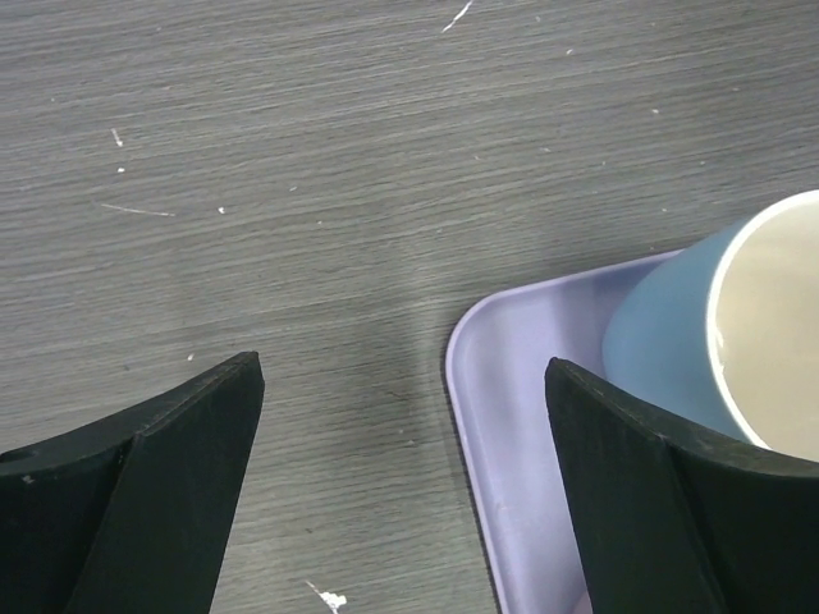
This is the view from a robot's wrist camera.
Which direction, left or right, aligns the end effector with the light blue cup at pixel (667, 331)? right
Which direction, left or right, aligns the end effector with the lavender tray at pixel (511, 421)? right
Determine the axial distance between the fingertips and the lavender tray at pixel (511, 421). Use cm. approx. 2.4 cm
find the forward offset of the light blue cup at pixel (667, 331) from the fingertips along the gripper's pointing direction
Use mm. approx. 12 mm
